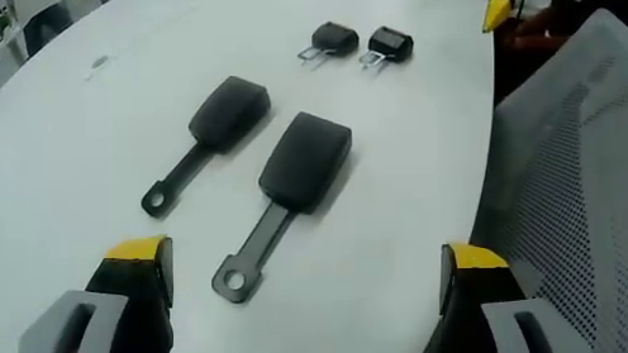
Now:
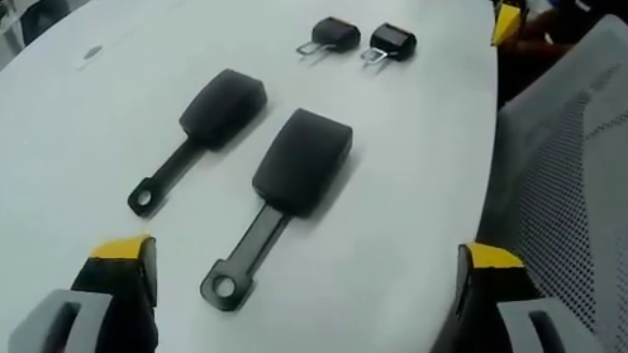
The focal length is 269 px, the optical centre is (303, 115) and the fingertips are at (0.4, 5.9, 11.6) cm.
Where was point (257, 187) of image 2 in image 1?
[263, 187]
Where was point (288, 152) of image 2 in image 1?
[291, 153]
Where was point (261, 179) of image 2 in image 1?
[267, 178]
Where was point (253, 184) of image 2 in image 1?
[260, 183]
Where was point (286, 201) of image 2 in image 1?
[291, 199]
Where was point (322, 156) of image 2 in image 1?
[323, 156]
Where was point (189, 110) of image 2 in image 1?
[197, 117]
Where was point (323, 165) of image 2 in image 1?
[325, 164]
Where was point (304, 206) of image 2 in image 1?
[308, 203]
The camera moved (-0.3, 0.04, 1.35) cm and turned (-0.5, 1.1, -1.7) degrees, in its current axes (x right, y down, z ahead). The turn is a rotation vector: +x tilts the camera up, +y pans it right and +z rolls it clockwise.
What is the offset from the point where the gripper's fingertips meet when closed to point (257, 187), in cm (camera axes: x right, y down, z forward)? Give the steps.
Match in image 1: (263, 187)
Lens distortion: small
Corrected for the turn = (263, 187) rotated by (0.5, -1.1, 1.7) degrees = (256, 183)
Shift in y = 183 − 187 = -4 px, too small to triangulate
Depth ≈ 17.5 cm
Right of the camera ≈ -3.1 cm
Down from the camera ≈ 4.9 cm
Offset = (right, down, depth) − fingertips = (-3.1, 4.9, 17.5) − (0.4, 5.9, 11.6) = (-3.5, -1.0, 5.9) cm
If I closed now, would that point be between the fingertips? no
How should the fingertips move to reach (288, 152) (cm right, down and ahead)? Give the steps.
Match in image 1: (291, 153)
Lens distortion: small
Corrected for the turn = (291, 153) rotated by (0.5, -1.1, 1.7) degrees = (285, 150)
Shift in x = 285 − 288 = -3 px, too small to triangulate
Depth ≈ 18.3 cm
Right of the camera = (x − centre x) × depth / focal length = (288 − 303) × 18.3 / 269 = -1.0 cm
Down from the camera = (y − centre y) × depth / focal length = (152 − 115) × 18.3 / 269 = 2.5 cm
Offset = (right, down, depth) − fingertips = (-1.0, 2.5, 18.3) − (0.4, 5.9, 11.6) = (-1.4, -3.4, 6.7) cm
If I closed now, would that point be between the fingertips? no
